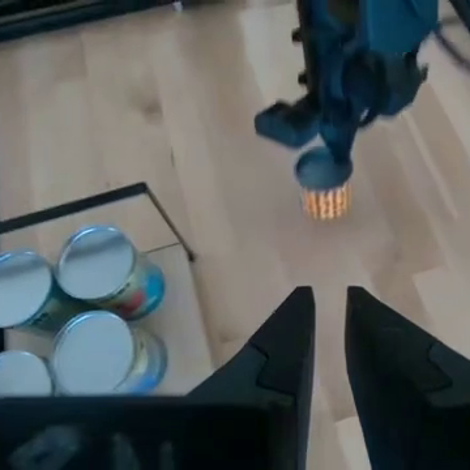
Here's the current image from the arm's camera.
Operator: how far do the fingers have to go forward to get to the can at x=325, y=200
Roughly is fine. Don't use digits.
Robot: thirty-eight centimetres
